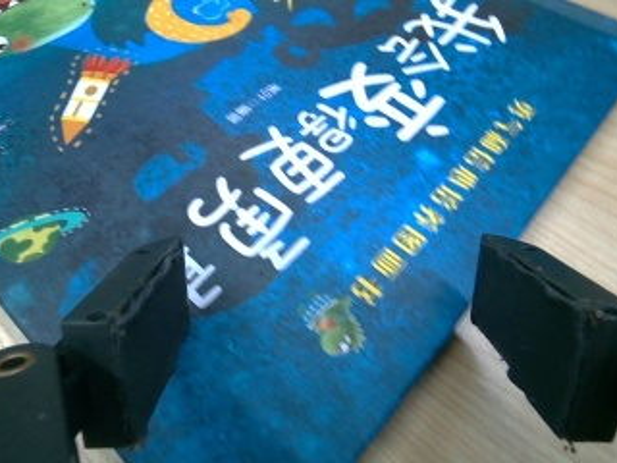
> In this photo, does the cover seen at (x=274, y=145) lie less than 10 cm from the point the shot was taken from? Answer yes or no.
No.
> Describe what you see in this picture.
A dark blue children's book with large white Chinese characters and smaller yellow ones lies on a pale wood-look surface. Its cover has cartoon drawings, including a rocket, a ringed planet and a small green creature. Two black gripper fingers reach in from the left and right sides of the view.
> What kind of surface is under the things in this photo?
A light wood-look surface
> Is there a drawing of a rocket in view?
Yes, there is.
